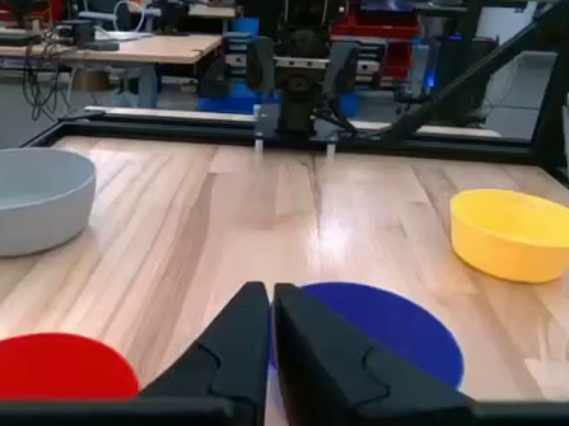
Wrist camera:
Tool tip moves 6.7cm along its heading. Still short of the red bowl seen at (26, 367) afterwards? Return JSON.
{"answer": true}
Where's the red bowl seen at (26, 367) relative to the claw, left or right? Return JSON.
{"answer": "left"}
